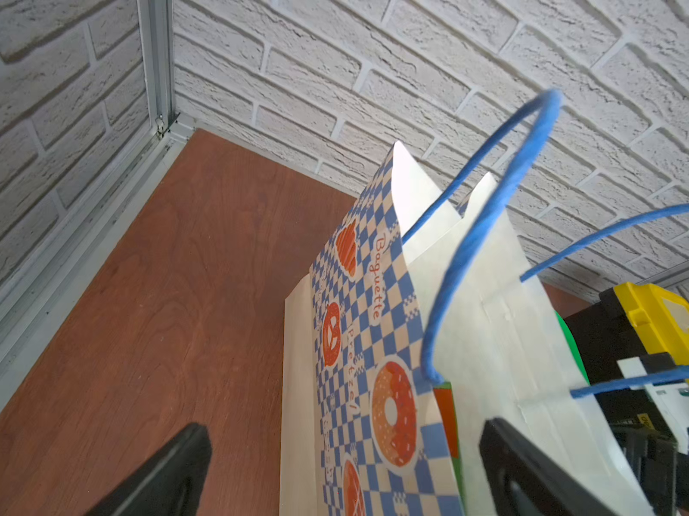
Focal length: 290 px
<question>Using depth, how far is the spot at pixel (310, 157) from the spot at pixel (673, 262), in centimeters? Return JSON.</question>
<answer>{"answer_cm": 90.0}</answer>
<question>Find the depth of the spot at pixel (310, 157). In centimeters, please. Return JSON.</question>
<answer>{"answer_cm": 58.6}</answer>
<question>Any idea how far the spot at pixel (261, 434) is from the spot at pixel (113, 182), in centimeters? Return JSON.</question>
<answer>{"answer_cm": 39.5}</answer>
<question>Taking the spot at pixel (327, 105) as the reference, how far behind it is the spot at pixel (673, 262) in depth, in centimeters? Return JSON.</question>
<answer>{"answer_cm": 18.1}</answer>
